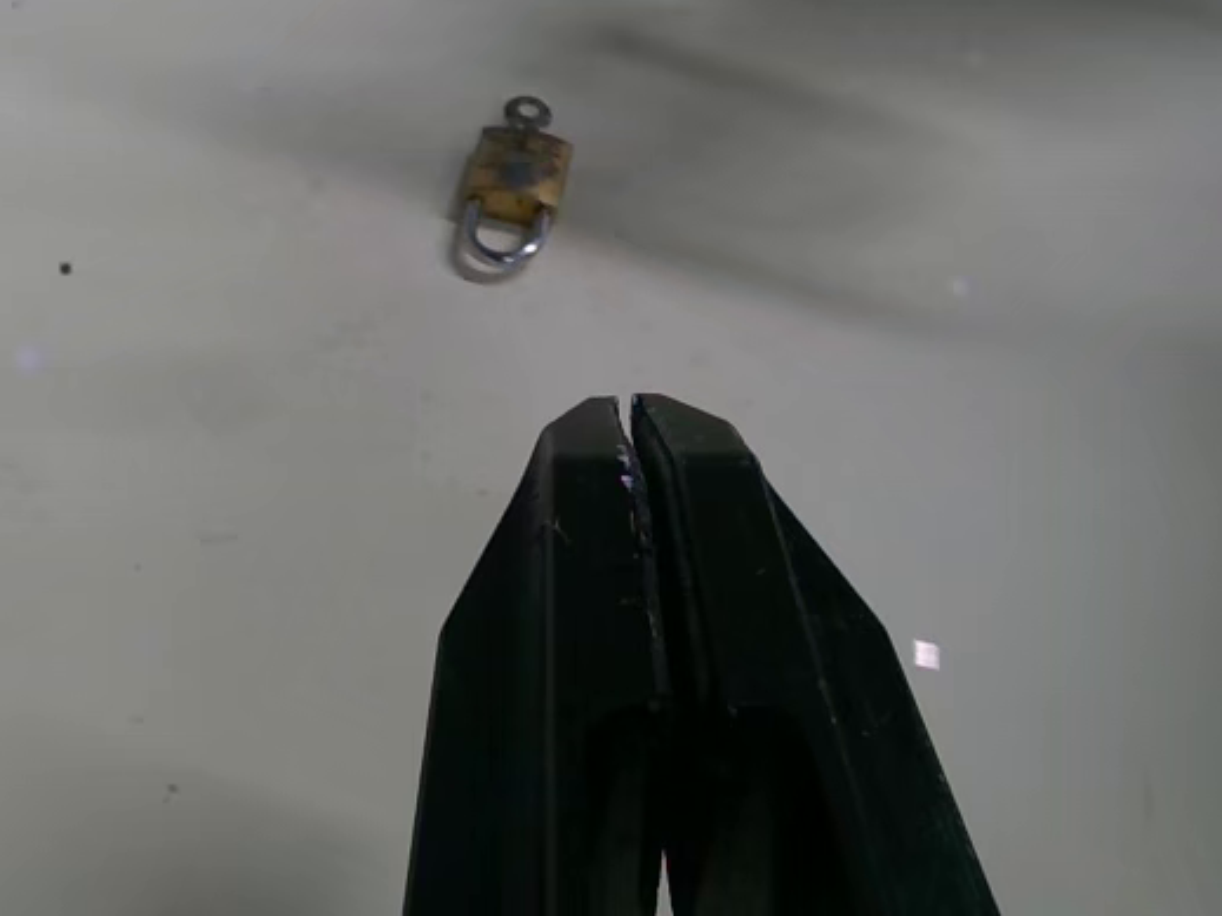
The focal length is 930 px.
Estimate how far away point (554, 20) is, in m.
0.266
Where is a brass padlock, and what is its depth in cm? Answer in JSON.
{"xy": [516, 175], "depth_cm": 21.9}
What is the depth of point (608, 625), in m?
0.064
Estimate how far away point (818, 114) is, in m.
0.253
